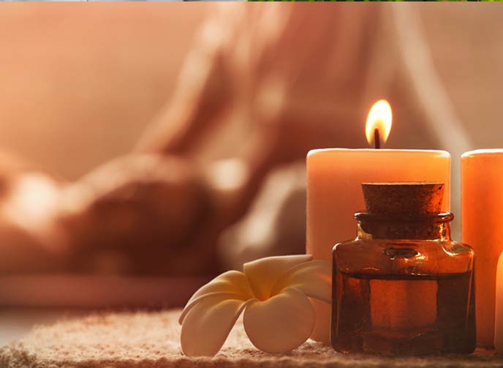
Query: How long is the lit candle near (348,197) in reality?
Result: 0.113 metres
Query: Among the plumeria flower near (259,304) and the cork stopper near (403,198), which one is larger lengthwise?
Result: the plumeria flower
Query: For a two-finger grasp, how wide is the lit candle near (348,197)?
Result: 0.070 metres
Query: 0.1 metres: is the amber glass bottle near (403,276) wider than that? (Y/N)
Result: N
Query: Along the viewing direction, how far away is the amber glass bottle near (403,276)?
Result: 0.394 metres
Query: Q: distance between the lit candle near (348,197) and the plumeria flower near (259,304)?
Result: 0.075 metres
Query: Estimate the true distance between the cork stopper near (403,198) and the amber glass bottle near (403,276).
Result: 0.032 metres
